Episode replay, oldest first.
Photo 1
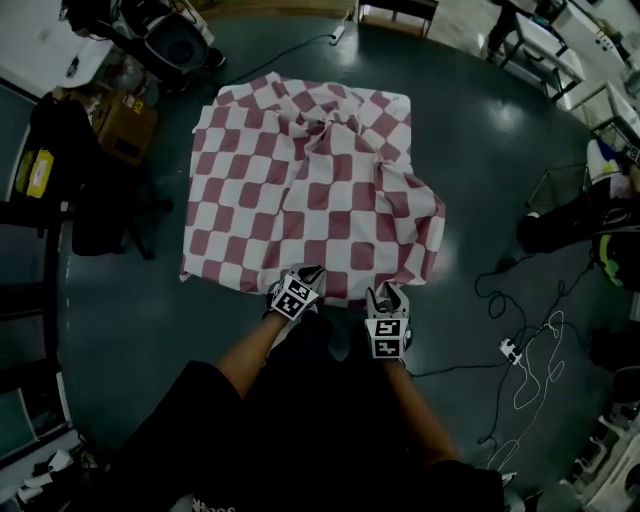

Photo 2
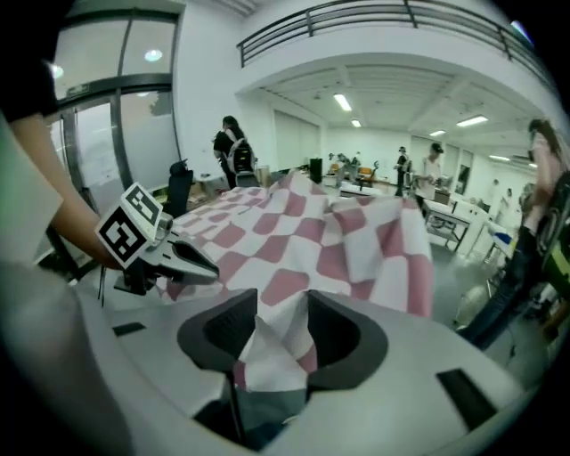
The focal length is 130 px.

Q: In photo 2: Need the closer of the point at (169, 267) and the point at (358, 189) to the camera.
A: The closer one is the point at (169, 267).
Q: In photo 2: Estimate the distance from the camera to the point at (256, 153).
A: Its depth is about 9.8 feet.
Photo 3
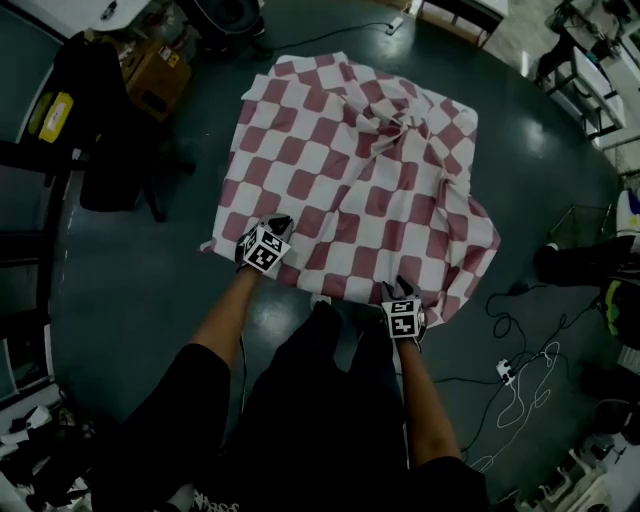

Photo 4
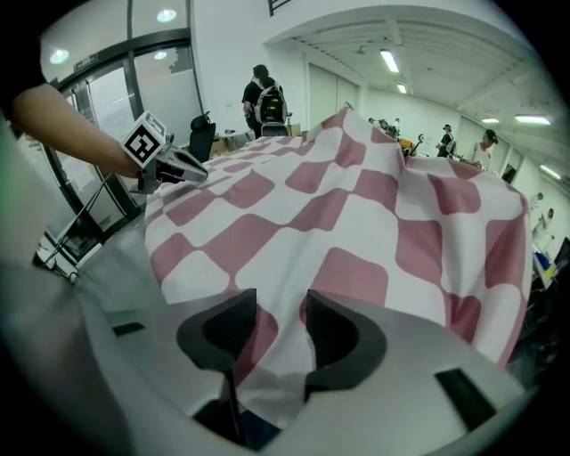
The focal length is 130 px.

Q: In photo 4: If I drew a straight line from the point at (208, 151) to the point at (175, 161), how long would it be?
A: 3.9 feet or so.
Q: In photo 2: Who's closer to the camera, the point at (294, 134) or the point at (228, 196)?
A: Going with the point at (228, 196).
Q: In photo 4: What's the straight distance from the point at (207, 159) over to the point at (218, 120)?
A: Roughly 4.0 feet.
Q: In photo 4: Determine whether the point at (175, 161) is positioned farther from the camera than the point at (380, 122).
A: no
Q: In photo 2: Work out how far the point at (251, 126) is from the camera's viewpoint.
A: Close to 8.7 feet.
